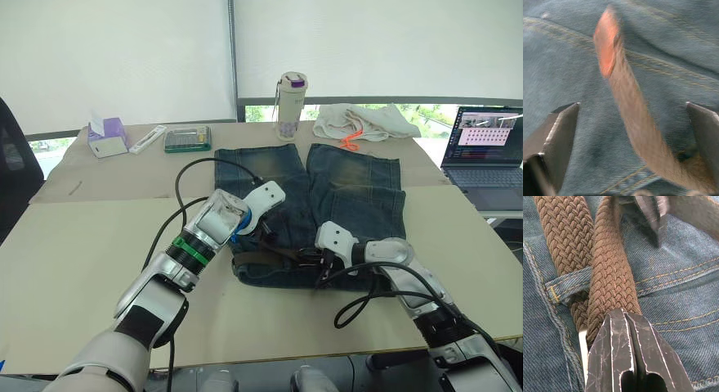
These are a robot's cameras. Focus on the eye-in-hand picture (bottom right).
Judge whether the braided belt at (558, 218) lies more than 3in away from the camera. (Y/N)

Y

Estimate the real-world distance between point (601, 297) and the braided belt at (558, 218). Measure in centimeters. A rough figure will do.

About 6cm apart.

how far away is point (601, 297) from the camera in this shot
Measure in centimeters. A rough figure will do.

Point (601, 297) sits about 9cm away.

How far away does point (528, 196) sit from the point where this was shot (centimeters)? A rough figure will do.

I'd estimate 14cm.

